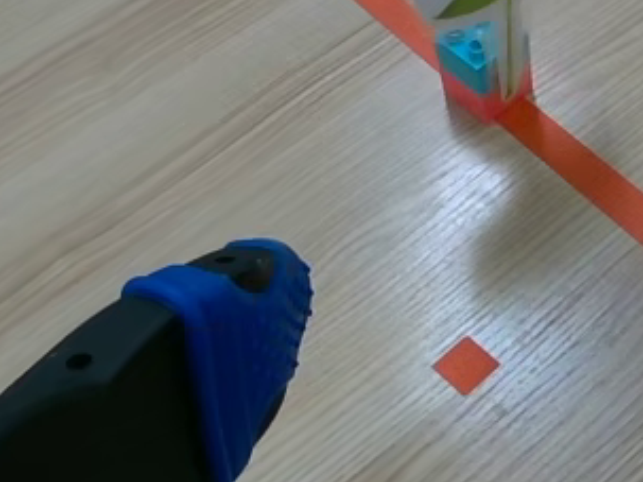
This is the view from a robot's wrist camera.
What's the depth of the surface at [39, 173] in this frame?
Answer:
~0.459 meters.
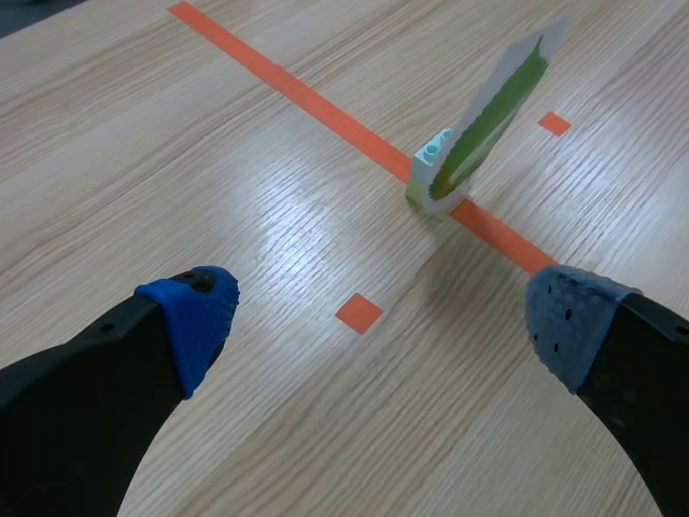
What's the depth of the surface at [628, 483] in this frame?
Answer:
~0.207 meters.
